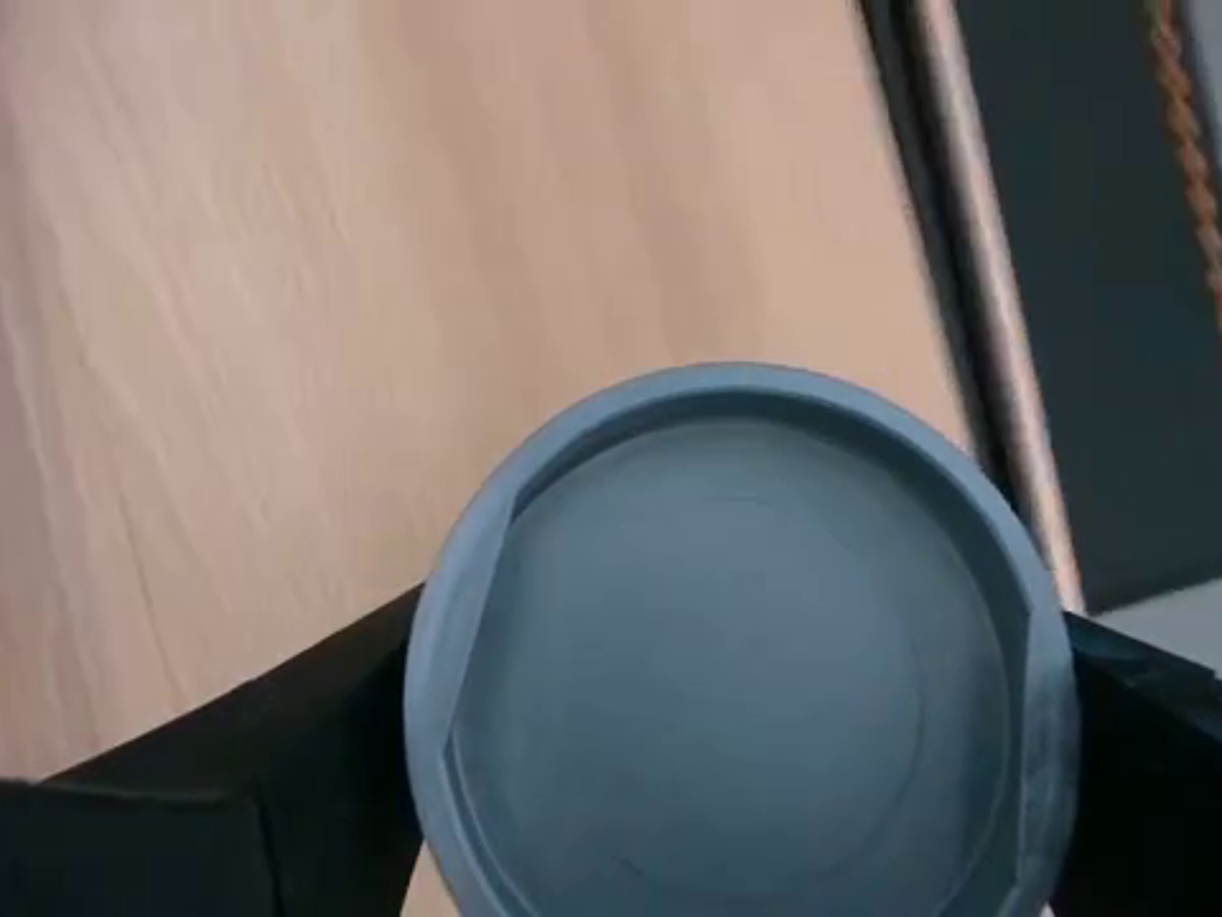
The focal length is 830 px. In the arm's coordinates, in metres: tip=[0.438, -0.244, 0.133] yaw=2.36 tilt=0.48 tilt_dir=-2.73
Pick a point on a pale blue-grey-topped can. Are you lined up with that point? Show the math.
Pale blue-grey-topped can: at (734, 640)
Spot straight below the gripper: (719, 602)
Offset right in the picture ~ -0.005 m
Offset up in the picture ~ -0.002 m
Picture right, in the arm's axes = (cos(yaw), sin(yaw)) = (cos(2.36), sin(2.36)) = (-0.710, 0.704)
Picture up, in the arm's axes = (-sin(yaw), cos(yaw)) = (-0.704, -0.710)
Move = offset right * picture right + offset up * picture up = -0.005 * (-0.710, 0.704) + (-0.002) * (-0.704, -0.710) = (0.005, -0.002) m
Goal = tip + move = (0.438, -0.244) + (0.005, -0.002) = (0.443, -0.246) m
Distance to move = sqrt(0.005**2 + (-0.002)**2) = 0.005 m
Lined up (within 0.02 m)? 0.005 < 0.02, so yes
